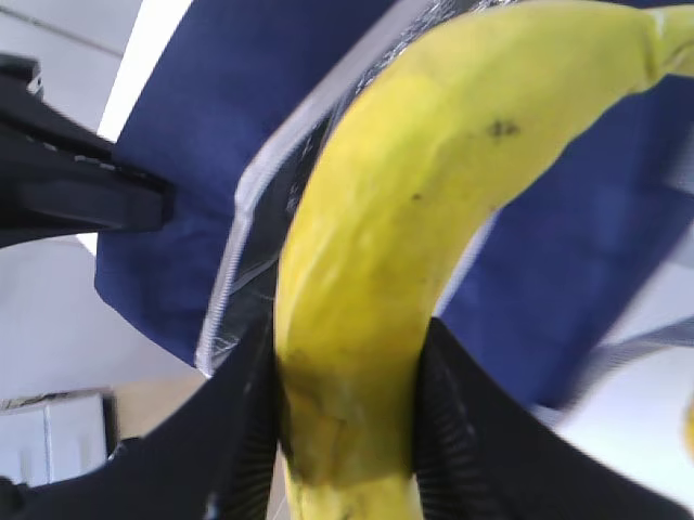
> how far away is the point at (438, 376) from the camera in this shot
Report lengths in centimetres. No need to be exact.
9 centimeters
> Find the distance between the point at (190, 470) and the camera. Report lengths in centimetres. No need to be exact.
7 centimeters
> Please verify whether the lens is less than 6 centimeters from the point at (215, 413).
No
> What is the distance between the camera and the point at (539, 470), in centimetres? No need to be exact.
6 centimeters
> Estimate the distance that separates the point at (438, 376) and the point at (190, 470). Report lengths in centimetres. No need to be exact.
4 centimeters
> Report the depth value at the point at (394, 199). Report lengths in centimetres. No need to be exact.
9 centimeters
